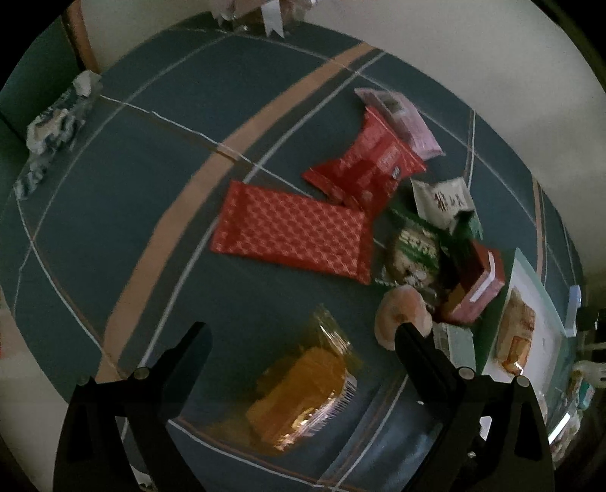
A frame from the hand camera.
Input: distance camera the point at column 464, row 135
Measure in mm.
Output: 247 mm.
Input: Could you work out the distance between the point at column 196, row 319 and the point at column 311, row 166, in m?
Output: Approximately 0.148 m.
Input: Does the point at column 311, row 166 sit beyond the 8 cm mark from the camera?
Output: yes
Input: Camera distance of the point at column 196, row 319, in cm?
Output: Depth: 15.4 cm.
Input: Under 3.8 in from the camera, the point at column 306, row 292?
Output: no
